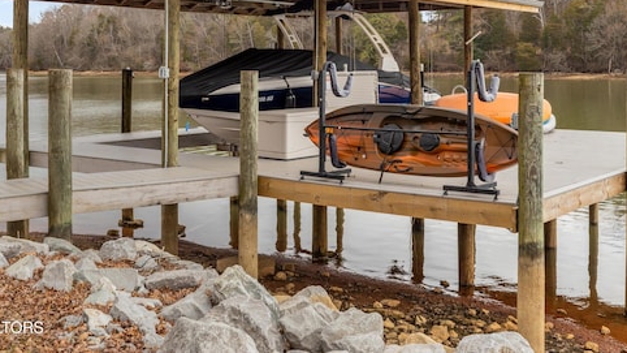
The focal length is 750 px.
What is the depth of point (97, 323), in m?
5.039
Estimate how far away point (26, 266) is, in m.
5.941
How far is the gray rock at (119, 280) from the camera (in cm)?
633.2
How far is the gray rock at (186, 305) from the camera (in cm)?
569.9
